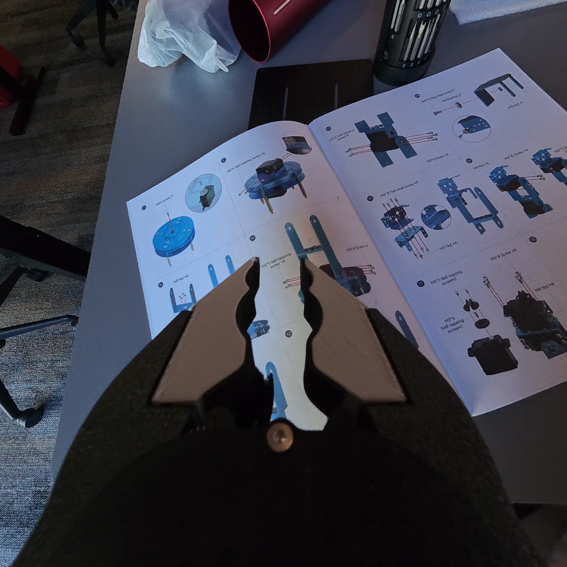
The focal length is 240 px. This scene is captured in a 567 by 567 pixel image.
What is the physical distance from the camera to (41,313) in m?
1.107

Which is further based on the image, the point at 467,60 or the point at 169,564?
the point at 467,60

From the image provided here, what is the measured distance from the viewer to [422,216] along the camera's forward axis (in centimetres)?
20.2

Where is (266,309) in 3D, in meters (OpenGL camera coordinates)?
(-0.013, -0.020, -0.185)

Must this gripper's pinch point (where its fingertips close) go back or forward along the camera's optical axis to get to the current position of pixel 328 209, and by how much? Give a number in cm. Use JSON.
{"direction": "forward", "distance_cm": 4.7}

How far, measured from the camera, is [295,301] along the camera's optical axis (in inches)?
7.09

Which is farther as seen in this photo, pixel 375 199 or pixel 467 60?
pixel 467 60

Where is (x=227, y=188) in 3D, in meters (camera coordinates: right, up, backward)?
(-0.051, 0.088, -0.220)

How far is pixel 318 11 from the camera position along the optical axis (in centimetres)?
29.6

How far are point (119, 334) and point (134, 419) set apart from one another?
18.8cm

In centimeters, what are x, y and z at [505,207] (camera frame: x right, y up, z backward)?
(18.3, 6.3, -19.7)

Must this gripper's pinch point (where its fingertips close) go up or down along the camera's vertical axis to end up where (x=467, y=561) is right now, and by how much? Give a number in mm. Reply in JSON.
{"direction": "down", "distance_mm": 58}

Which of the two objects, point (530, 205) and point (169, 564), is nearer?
point (169, 564)

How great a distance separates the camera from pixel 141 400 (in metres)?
0.062

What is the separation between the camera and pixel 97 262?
0.235m

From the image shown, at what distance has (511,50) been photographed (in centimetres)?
24.1

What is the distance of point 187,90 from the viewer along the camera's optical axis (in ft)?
0.938

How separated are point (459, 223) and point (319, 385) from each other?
0.200 meters

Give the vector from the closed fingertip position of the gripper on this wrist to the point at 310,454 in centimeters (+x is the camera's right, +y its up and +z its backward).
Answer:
(0.6, -5.0, 10.4)

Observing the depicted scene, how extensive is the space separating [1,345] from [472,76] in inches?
66.87

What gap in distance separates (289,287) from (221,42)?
293mm

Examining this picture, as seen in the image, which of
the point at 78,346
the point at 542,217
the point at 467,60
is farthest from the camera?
the point at 467,60

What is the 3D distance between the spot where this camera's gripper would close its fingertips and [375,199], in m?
0.117

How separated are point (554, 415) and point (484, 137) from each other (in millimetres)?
228

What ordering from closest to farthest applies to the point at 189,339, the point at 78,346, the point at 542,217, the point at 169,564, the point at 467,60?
the point at 169,564 → the point at 189,339 → the point at 542,217 → the point at 78,346 → the point at 467,60

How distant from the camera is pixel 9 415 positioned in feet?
2.937

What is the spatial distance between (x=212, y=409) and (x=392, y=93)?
1.044ft
